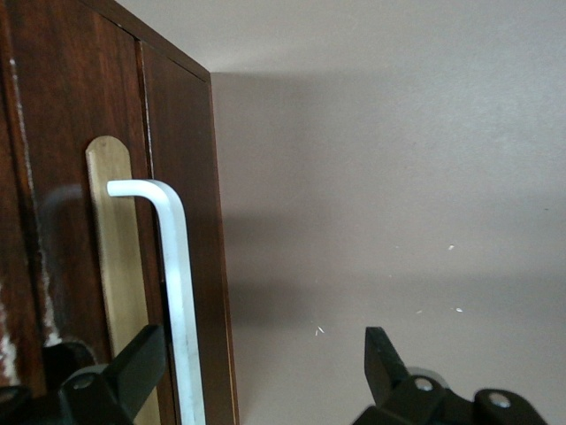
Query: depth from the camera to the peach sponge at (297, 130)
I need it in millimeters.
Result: Can't see any peach sponge.
